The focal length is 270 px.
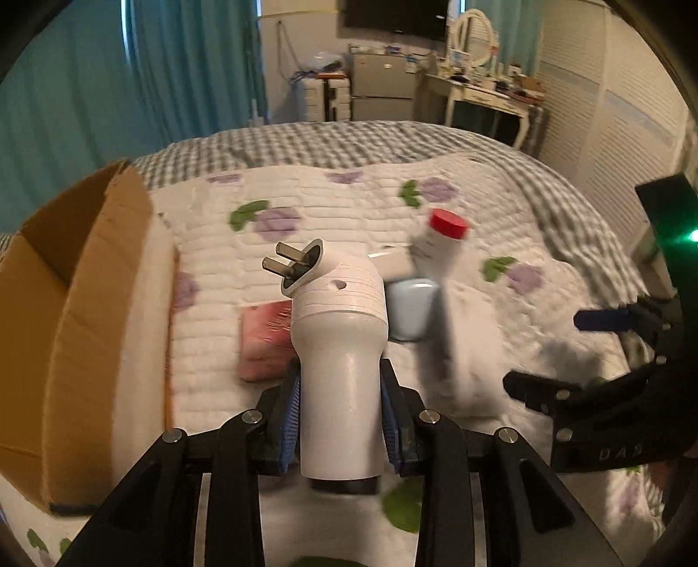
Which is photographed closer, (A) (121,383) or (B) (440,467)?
(B) (440,467)

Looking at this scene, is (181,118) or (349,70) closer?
(349,70)

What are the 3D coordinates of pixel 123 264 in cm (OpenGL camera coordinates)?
(-12.5, 2.0, -11.9)

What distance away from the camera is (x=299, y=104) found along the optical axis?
4.664 feet

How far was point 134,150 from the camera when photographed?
1.190 metres

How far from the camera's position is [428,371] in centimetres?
19.3

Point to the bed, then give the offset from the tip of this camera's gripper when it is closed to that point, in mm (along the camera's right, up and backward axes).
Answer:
[436,137], offset (166, 308, -243)

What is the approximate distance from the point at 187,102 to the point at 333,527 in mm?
2294

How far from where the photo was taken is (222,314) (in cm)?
20.4

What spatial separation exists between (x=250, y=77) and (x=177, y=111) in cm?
59.8

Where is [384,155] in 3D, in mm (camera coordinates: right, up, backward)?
(68, 209, -347)

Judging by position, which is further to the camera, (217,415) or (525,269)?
(525,269)

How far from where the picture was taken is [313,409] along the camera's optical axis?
0.303ft

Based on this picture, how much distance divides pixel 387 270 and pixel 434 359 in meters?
0.079

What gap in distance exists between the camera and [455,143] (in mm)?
352

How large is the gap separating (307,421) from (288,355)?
3.36 inches

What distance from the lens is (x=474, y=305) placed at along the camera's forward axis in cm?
19.9

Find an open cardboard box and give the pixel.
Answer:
(88, 306)

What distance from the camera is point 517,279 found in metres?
0.221
